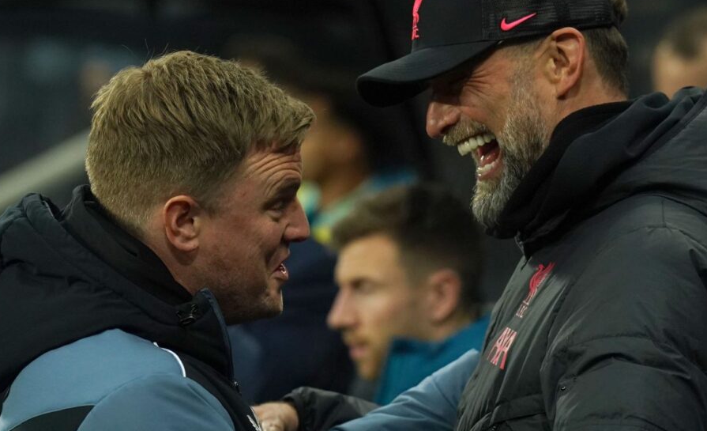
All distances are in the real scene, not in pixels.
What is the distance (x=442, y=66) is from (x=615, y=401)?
107 centimetres

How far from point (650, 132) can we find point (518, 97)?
1.23 ft

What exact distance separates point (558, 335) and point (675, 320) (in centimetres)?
27

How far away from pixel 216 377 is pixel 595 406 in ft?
2.34

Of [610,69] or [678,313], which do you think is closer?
[678,313]

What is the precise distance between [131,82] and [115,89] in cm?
4

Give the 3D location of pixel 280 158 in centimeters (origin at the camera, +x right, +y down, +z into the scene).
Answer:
(-12, -10, 434)

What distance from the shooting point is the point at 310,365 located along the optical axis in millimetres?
7466

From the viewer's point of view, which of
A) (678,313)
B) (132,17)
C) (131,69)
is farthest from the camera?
(132,17)

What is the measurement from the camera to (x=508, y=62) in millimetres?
4464

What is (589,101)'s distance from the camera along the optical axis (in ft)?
14.7

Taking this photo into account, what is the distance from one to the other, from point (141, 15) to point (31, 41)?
1.23m

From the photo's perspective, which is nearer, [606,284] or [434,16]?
[606,284]

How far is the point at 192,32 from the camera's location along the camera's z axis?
37.1ft

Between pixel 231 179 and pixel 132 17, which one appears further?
pixel 132 17

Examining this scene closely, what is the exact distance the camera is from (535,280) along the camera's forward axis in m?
4.38

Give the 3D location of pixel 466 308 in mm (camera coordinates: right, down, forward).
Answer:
(343, 280, 7789)

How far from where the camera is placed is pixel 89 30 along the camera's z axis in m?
12.1

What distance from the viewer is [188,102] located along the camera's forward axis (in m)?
4.10

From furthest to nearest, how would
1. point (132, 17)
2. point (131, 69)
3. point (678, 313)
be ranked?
point (132, 17)
point (131, 69)
point (678, 313)

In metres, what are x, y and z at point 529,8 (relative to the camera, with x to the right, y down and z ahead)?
(0.30, -0.35, 4.39)

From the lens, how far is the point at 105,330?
12.6ft

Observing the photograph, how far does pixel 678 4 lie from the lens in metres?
8.13
